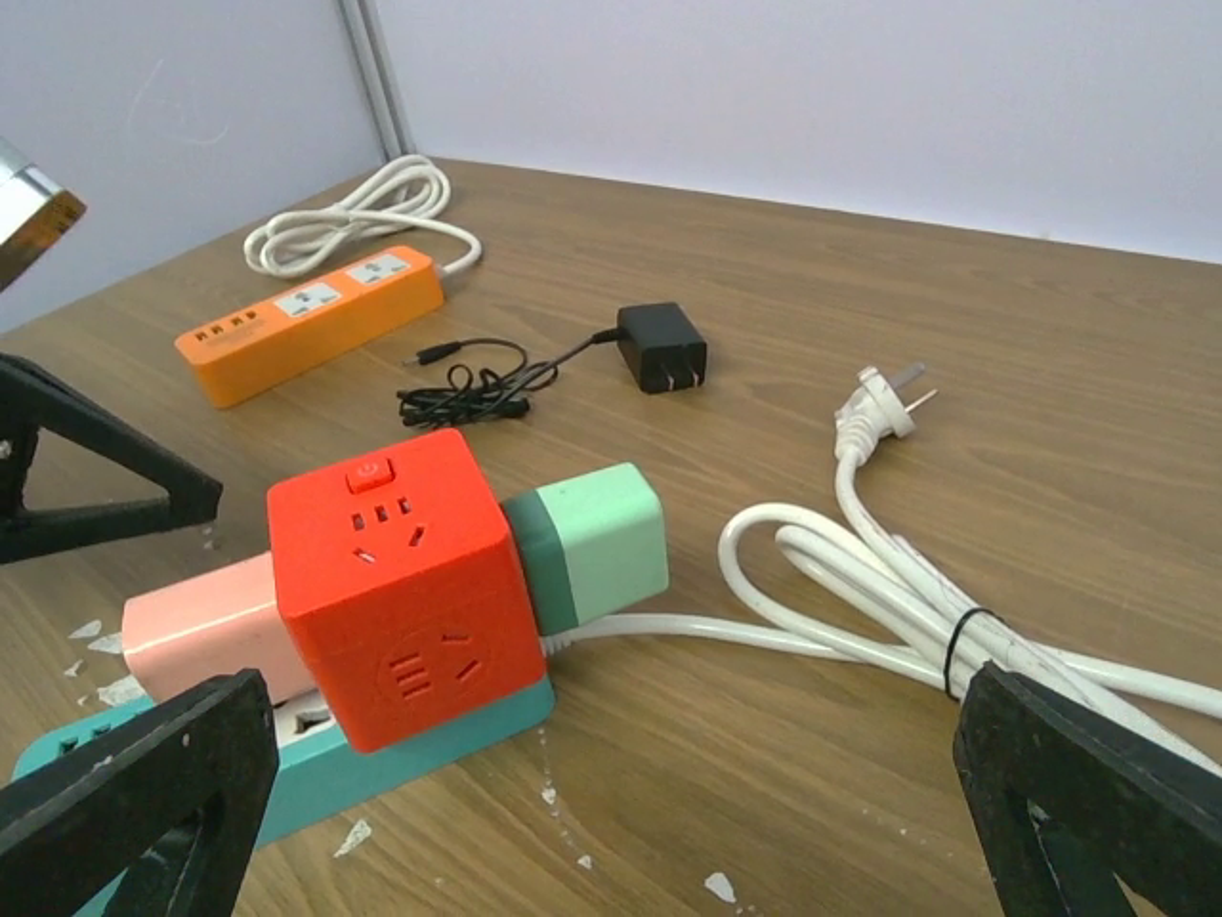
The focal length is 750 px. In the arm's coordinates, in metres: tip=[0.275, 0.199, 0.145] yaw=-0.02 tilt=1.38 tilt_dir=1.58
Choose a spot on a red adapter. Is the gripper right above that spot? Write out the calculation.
Red adapter: at (401, 583)
Where the gripper would land: below the picture
Gap right in the picture ≈ -0.058 m
Gap up in the picture ≈ 0.071 m
Picture right, in the arm's axes = (cos(yaw), sin(yaw)) = (cos(-0.02), sin(-0.02)) = (1.000, -0.020)
Picture up, in the arm's axes = (-sin(yaw), cos(yaw)) = (0.020, 1.000)
Move = gap right · picture right + gap up · picture up = -0.058 · (1.000, -0.020) + 0.071 · (0.020, 1.000) = (-0.057, 0.072) m
Target = tip + move = (0.275, 0.199) + (-0.057, 0.072) = (0.218, 0.271) m
Distance to move = √((-0.057)² + 0.072²) = 0.092 m
Lined up (within 0.02 m)? 0.092 ≥ 0.02, so no
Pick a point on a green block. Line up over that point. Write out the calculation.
Green block: at (592, 530)
Where the gripper would land: below the picture
Gap right in the picture ≈ -0.014 m
Gap up in the picture ≈ 0.103 m
Picture right, in the arm's axes = (cos(yaw), sin(yaw)) = (cos(-0.02), sin(-0.02)) = (1.000, -0.020)
Picture up, in the arm's axes = (-sin(yaw), cos(yaw)) = (0.020, 1.000)
Move = gap right · picture right + gap up · picture up = -0.014 · (1.000, -0.020) + 0.103 · (0.020, 1.000) = (-0.012, 0.103) m
Target = tip + move = (0.275, 0.199) + (-0.012, 0.103) = (0.263, 0.302) m
Distance to move = √((-0.012)² + 0.103²) = 0.104 m
Lined up before the move (within 0.02 m)? 0.104 ≥ 0.02, so no
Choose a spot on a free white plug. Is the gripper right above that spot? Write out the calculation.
Free white plug: at (875, 415)
Where the gripper would land: below the picture
Gap right in the picture ≈ 0.098 m
Gap up in the picture ≈ 0.209 m
Picture right, in the arm's axes = (cos(yaw), sin(yaw)) = (cos(-0.02), sin(-0.02)) = (1.000, -0.020)
Picture up, in the arm's axes = (-sin(yaw), cos(yaw)) = (0.020, 1.000)
Move = gap right · picture right + gap up · picture up = 0.098 · (1.000, -0.020) + 0.209 · (0.020, 1.000) = (0.102, 0.207) m
Target = tip + move = (0.275, 0.199) + (0.102, 0.207) = (0.377, 0.406) m
Distance to move = √(0.102² + 0.207²) = 0.231 m
Lined up (within 0.02 m)? 0.231 ≥ 0.02, so no
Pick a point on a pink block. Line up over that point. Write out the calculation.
Pink block: at (210, 625)
Where the gripper would land: below the picture
Gap right in the picture ≈ -0.115 m
Gap up in the picture ≈ 0.074 m
Picture right, in the arm's axes = (cos(yaw), sin(yaw)) = (cos(-0.02), sin(-0.02)) = (1.000, -0.020)
Picture up, in the arm's axes = (-sin(yaw), cos(yaw)) = (0.020, 1.000)
Move = gap right · picture right + gap up · picture up = -0.115 · (1.000, -0.020) + 0.074 · (0.020, 1.000) = (-0.114, 0.076) m
Target = tip + move = (0.275, 0.199) + (-0.114, 0.076) = (0.161, 0.275) m
Distance to move = √((-0.114)² + 0.076²) = 0.137 m
Lined up before the move (within 0.02 m)? 0.137 ≥ 0.02, so no
